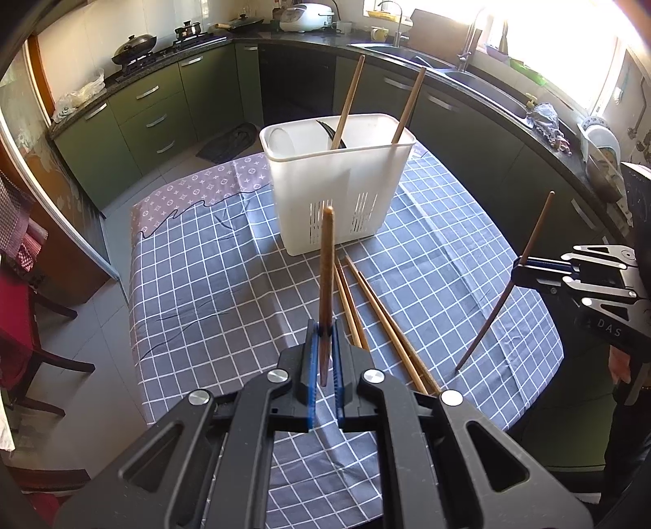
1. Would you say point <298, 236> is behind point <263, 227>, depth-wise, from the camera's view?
no
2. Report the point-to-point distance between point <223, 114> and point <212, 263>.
1684 millimetres
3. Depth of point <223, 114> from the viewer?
1458 millimetres
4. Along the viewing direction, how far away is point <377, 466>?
200 millimetres
